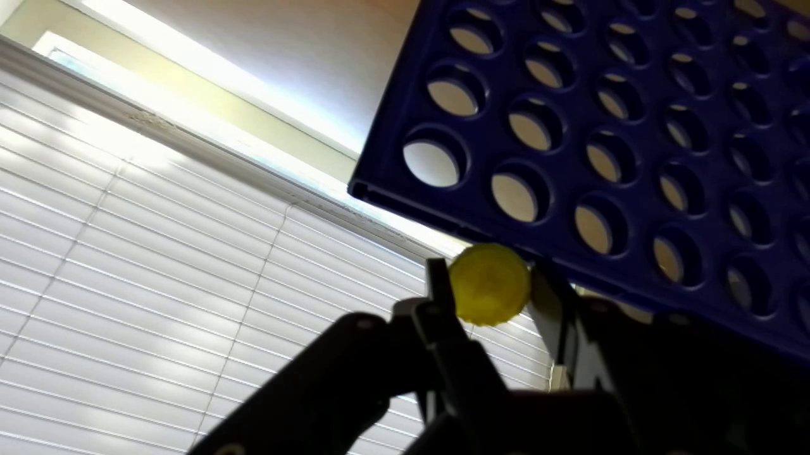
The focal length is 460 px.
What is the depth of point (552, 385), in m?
0.757
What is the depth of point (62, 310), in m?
0.479
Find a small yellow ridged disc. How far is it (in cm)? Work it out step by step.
Location: (488, 269)
Edge pixels: (482, 244), (499, 323)
Size in the image = sqrt((499 - 482)^2 + (323 - 244)^2) = 81 px
Actual size: about 2.7 cm
Depth = focal length * actual size / size in the image = 460 * 2.7 / 81 = 15.3 cm
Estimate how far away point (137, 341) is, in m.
0.504
